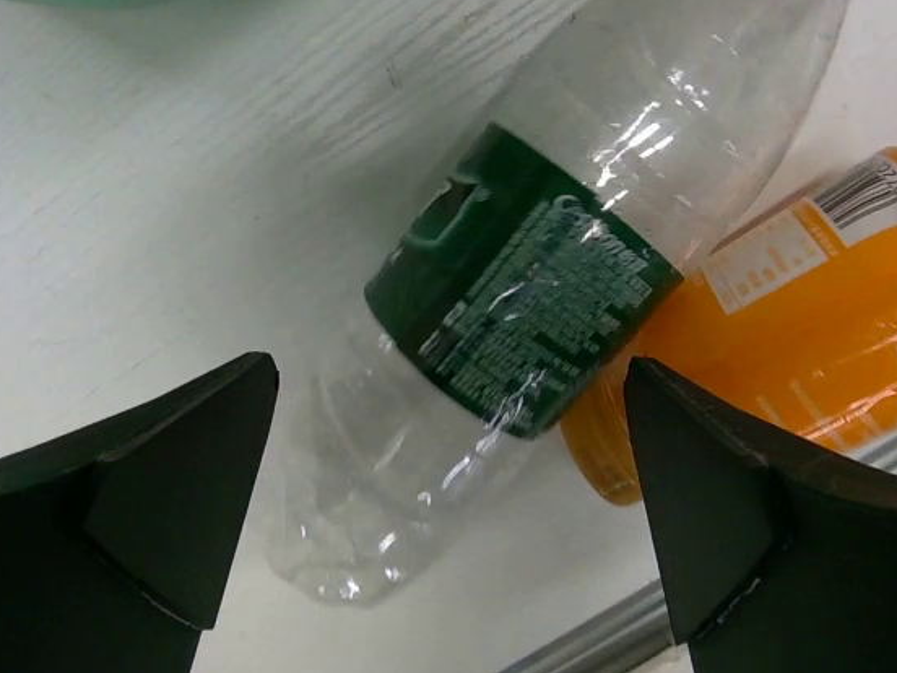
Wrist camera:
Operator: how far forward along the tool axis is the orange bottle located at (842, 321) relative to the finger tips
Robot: 7 millimetres
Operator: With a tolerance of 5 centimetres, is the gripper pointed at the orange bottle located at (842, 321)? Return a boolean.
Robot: False
